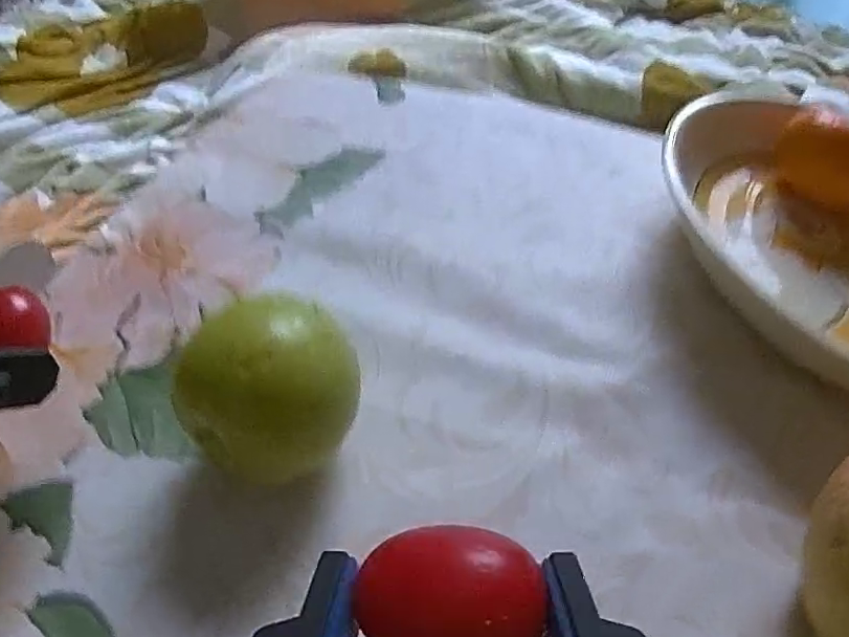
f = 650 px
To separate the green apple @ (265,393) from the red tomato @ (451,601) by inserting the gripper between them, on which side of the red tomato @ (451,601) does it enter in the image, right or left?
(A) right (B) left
B
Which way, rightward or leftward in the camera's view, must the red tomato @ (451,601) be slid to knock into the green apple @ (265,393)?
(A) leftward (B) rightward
A
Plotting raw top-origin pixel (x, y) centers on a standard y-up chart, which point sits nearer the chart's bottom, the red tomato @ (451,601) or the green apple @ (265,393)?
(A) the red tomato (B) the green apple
B
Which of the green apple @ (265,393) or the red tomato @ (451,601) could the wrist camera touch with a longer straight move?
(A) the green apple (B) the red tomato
A
